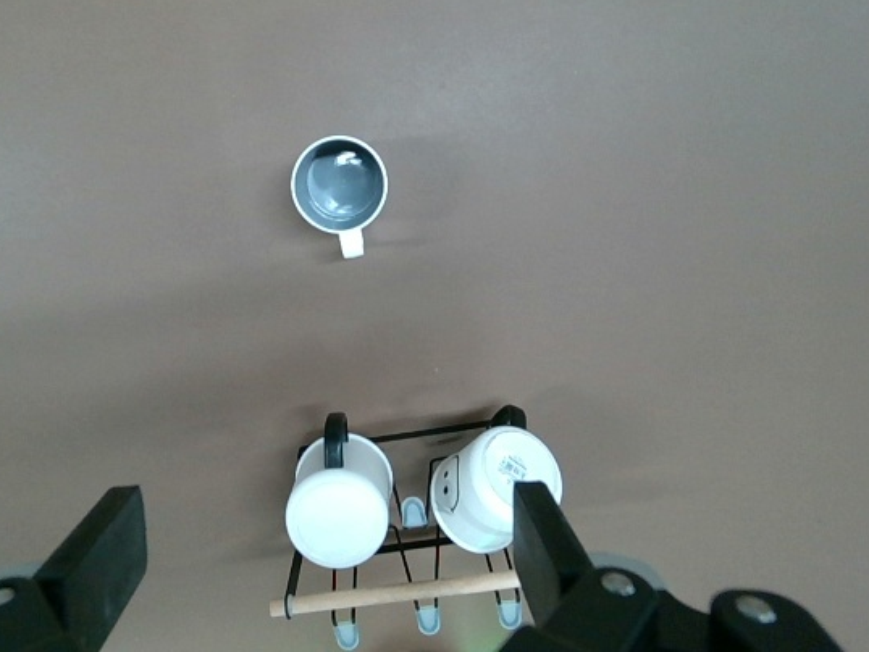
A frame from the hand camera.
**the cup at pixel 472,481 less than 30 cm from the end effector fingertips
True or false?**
false

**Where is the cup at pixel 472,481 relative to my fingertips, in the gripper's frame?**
right 9.7 cm, down 15.5 cm and forward 32.9 cm

